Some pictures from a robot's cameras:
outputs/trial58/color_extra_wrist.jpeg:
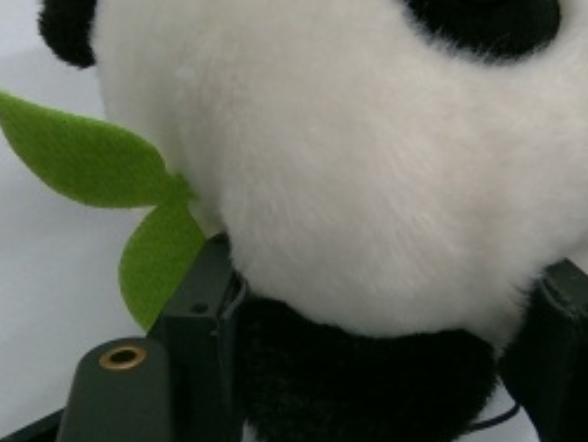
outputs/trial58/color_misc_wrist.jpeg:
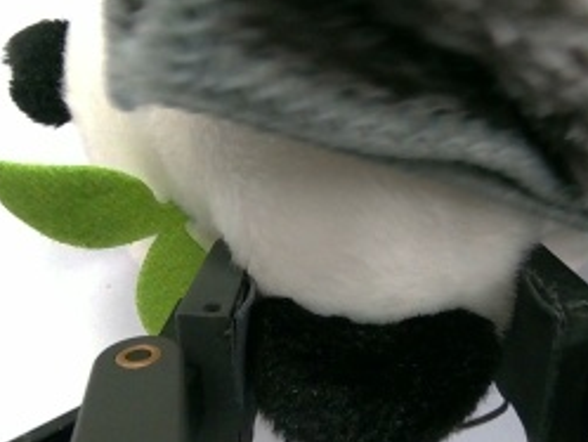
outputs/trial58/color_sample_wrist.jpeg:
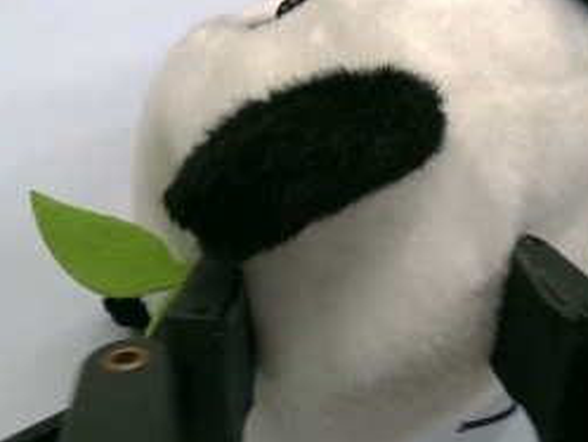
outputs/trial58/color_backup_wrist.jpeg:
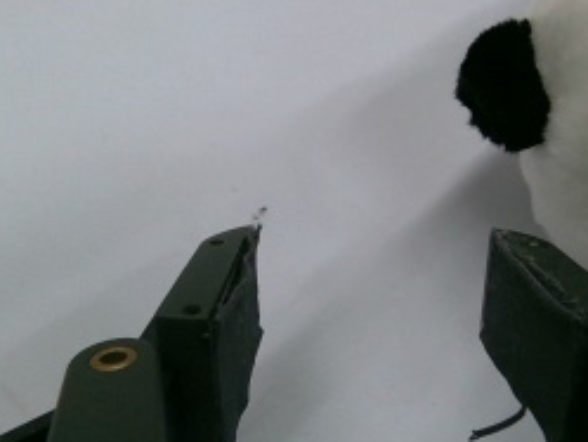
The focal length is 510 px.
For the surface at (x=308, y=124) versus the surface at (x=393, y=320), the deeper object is the surface at (x=308, y=124).
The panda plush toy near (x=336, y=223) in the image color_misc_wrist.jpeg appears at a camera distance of 7.6 cm.
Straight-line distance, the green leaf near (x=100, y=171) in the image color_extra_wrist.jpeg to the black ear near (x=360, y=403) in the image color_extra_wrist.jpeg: 6.2 cm.
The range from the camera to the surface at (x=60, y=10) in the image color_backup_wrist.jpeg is 20.9 cm.
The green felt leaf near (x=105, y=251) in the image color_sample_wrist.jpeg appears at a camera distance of 10.8 cm.
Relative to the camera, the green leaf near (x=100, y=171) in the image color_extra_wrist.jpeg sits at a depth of 9.7 cm.
